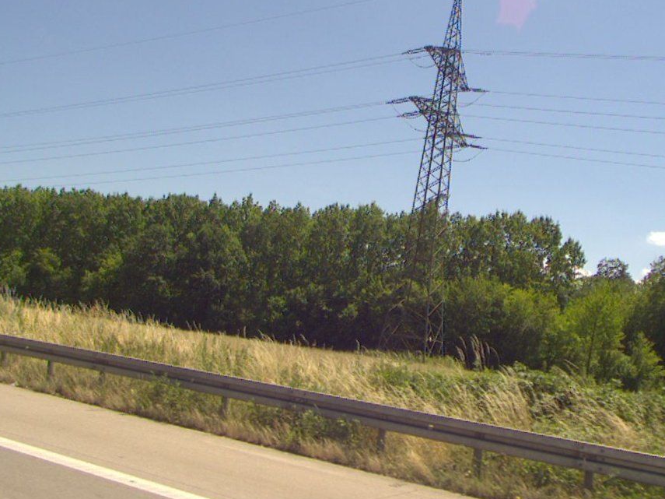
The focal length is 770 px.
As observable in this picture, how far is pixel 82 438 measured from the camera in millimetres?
8492

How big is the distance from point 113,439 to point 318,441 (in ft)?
8.35

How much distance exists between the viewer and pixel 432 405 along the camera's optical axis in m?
10.2

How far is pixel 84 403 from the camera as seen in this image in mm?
11610

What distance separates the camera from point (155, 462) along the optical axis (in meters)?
7.71

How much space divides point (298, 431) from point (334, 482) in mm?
2186

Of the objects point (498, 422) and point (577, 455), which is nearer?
point (577, 455)

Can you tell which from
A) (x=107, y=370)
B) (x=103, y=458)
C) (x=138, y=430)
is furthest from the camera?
(x=107, y=370)

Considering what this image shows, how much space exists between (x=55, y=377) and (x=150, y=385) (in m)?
2.09

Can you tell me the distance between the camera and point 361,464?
9.23m

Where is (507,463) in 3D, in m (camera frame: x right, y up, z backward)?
(2.11, -2.47, -8.98)

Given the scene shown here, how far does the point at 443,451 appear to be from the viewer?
9.45 metres

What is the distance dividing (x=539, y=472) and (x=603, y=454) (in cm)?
73

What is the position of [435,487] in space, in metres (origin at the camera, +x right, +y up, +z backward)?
(1.16, -2.59, -8.42)

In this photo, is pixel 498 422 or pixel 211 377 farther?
pixel 211 377

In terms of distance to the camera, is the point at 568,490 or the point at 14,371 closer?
the point at 568,490

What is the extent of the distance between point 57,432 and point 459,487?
466cm

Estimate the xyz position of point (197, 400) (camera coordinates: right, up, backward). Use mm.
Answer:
(-1998, -2151, -11232)

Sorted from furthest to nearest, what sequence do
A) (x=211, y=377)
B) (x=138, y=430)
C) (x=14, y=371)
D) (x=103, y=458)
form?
(x=14, y=371) > (x=211, y=377) > (x=138, y=430) > (x=103, y=458)

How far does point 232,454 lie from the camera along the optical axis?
29.0 ft

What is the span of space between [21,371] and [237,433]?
16.5ft

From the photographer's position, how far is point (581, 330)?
78136 mm

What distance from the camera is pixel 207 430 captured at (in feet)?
34.6
